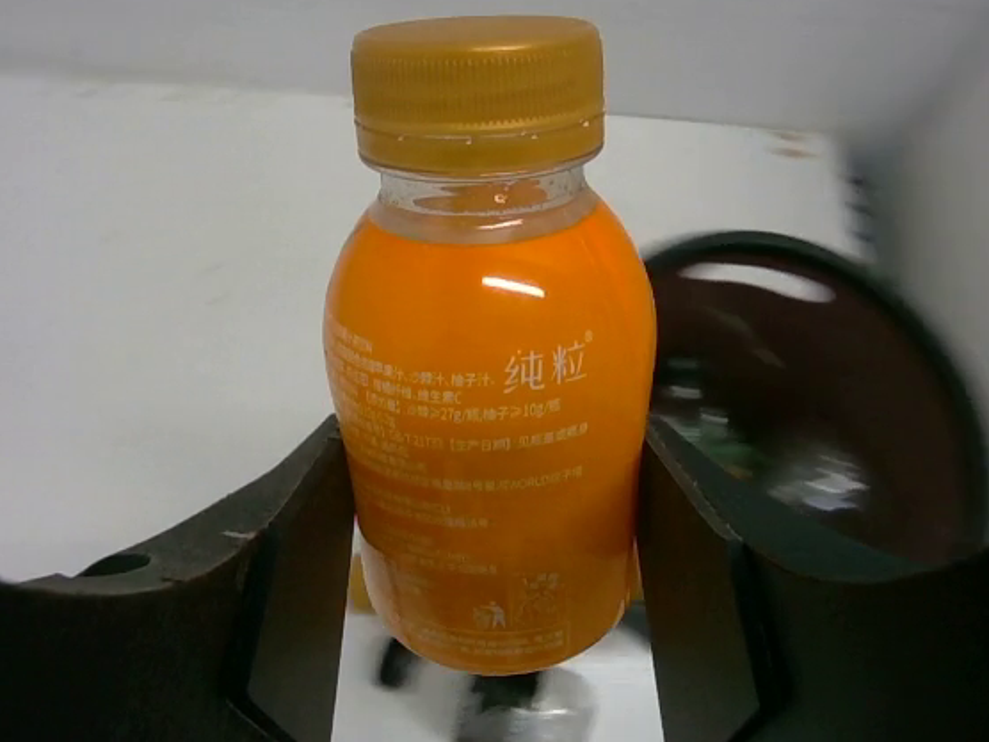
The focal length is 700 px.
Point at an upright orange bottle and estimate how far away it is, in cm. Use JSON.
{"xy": [488, 387], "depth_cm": 10.1}
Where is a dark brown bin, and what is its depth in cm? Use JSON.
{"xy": [826, 422], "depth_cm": 36.0}
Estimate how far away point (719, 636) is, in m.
0.083
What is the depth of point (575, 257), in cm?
10.4
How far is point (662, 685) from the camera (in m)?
0.114
